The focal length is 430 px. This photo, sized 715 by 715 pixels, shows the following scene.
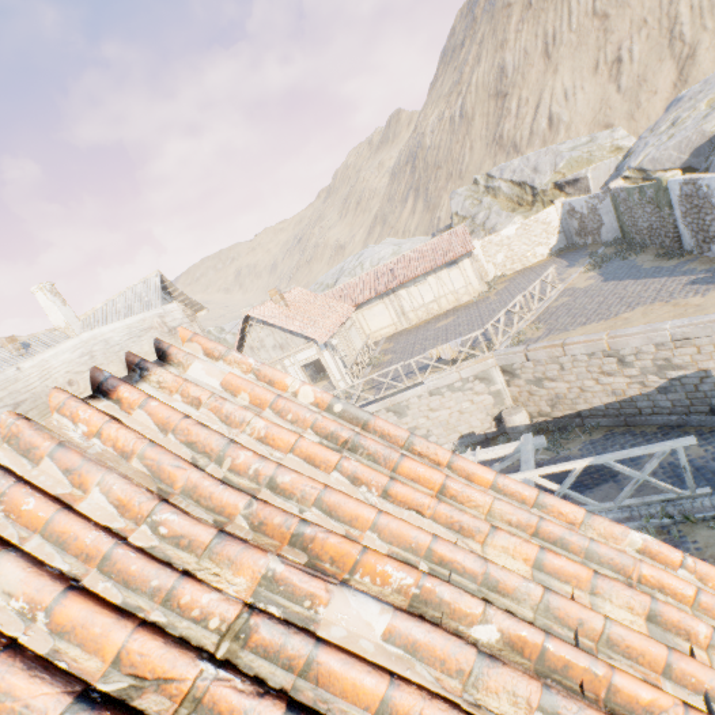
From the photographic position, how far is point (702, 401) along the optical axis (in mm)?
12900

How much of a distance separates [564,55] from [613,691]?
2678 inches

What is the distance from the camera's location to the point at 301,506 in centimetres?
161

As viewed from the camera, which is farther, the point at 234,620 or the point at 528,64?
the point at 528,64

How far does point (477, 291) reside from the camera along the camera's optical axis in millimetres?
29026

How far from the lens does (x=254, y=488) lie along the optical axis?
5.31ft

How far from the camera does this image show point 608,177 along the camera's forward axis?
1160 inches

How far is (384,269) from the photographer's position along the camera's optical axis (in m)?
31.9

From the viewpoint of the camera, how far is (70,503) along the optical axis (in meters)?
1.37

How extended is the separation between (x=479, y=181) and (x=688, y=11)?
87.8ft

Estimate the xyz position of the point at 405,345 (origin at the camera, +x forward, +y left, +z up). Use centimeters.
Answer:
(2594, -288, 61)

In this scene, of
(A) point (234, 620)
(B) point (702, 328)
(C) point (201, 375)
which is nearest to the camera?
(A) point (234, 620)

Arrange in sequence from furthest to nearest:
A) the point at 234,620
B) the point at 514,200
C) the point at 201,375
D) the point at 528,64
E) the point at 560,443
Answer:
the point at 528,64 → the point at 514,200 → the point at 560,443 → the point at 201,375 → the point at 234,620

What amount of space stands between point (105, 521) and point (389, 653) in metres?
0.96

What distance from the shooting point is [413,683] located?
1.14 m

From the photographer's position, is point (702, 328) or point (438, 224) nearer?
point (702, 328)

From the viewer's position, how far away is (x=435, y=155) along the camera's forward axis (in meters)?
72.6

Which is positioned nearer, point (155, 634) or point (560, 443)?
point (155, 634)

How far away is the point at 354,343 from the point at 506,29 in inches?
2521

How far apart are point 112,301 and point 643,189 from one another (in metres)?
27.9

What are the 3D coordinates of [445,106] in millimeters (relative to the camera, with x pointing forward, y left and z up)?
(76292, -14920, 42233)

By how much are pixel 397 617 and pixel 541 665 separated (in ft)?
1.67

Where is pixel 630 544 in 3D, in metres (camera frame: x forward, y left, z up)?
(1.87, -1.21, -0.84)
